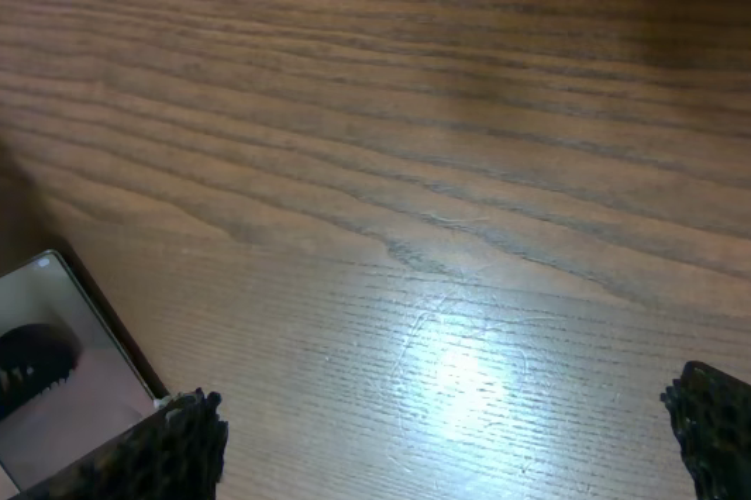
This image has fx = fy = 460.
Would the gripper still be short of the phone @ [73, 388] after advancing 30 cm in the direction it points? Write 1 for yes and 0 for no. 0
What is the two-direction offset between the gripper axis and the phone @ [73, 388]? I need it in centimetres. Left 19.9 cm / down 10.4 cm.
